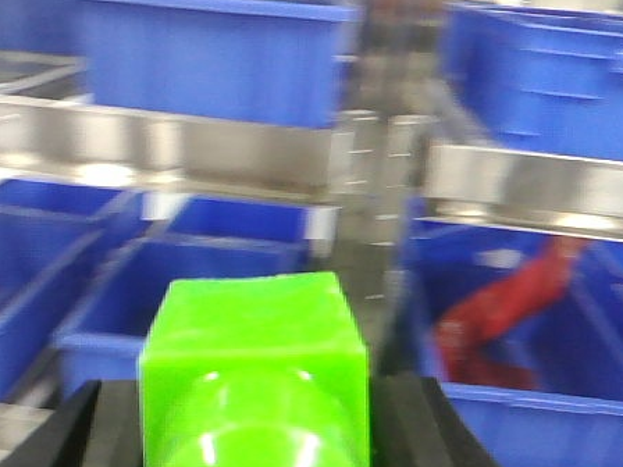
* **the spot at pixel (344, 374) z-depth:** 101 millimetres.
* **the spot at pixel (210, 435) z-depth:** 88 millimetres.
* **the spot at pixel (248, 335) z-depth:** 104 millimetres.
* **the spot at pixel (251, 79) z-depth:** 892 millimetres.
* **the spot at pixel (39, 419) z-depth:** 1010 millimetres.
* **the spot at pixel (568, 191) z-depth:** 932 millimetres.
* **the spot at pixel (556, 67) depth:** 917 millimetres.
